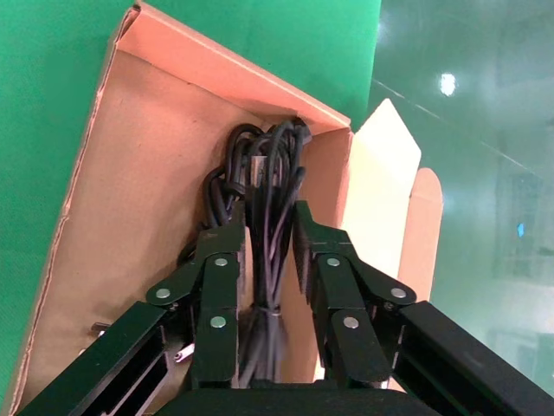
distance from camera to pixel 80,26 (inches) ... 9
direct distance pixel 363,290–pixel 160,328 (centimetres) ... 5
